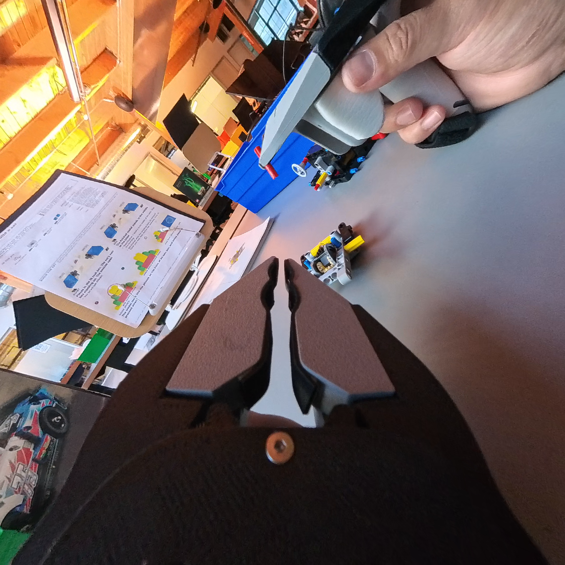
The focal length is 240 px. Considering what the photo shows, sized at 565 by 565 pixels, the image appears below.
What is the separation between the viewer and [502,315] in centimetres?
10.8

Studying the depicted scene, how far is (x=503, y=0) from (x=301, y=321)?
18.9cm

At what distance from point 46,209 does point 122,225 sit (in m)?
0.213

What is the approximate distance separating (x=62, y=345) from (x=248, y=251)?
649.0cm

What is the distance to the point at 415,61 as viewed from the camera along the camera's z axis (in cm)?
13.4

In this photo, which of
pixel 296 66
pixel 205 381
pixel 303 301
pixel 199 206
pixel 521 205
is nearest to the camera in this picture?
pixel 205 381

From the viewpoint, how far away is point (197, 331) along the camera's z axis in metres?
0.083

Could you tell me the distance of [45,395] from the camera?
0.414 m

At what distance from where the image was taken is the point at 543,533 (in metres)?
0.072

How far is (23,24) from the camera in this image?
3027 mm

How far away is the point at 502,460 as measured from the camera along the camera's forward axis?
3.39 inches

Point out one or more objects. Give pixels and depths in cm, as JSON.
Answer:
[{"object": "larger black assembly", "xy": [336, 165], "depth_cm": 28.7}, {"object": "blue bin", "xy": [253, 180], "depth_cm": 47.5}, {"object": "red pin", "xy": [269, 168], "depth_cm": 16.7}, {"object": "small assembly", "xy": [333, 257], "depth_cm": 19.4}]

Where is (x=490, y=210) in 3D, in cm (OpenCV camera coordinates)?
(12.1, -4.2, 13.8)

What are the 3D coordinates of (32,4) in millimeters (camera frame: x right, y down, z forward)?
(-3133, -3487, 2974)

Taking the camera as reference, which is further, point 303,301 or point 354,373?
point 303,301

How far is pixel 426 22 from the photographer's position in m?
0.123

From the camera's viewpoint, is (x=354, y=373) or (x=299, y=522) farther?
(x=354, y=373)

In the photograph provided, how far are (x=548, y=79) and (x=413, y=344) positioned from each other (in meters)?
0.184
